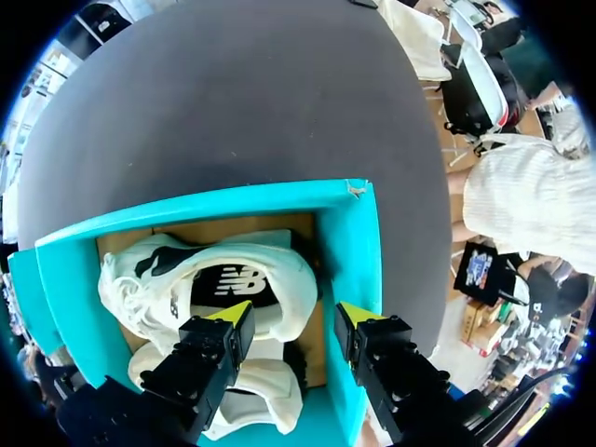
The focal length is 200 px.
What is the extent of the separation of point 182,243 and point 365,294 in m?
0.21

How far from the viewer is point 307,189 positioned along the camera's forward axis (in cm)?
9.1

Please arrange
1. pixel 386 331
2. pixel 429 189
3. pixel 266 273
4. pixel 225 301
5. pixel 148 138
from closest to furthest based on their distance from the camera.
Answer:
pixel 386 331 → pixel 266 273 → pixel 225 301 → pixel 148 138 → pixel 429 189

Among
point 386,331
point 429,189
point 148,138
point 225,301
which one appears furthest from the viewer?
point 429,189

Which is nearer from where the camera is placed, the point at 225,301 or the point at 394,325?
the point at 394,325

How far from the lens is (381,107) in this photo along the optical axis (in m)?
0.23

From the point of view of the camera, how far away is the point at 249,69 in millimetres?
211

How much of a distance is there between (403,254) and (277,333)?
21.2 centimetres

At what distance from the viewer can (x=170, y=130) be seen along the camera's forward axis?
0.681 ft

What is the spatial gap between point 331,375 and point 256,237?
0.688 ft

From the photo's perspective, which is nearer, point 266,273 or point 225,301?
point 266,273

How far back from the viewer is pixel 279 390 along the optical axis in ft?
0.49

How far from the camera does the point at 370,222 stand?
9.4cm

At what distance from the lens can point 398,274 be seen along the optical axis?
0.821ft

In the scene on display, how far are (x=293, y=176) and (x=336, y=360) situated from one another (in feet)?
0.72

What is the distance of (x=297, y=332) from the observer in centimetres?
12.0

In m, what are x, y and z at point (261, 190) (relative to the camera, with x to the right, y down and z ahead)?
(-0.016, -0.018, 0.090)

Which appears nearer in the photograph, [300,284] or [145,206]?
[145,206]

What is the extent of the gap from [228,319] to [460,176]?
36.16 inches

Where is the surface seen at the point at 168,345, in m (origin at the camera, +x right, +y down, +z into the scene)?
(-0.106, 0.097, 0.117)

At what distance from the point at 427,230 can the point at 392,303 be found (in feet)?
0.40

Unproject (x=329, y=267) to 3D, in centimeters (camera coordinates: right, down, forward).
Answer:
(3.2, 3.8, 18.5)

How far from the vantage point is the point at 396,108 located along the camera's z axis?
0.23m
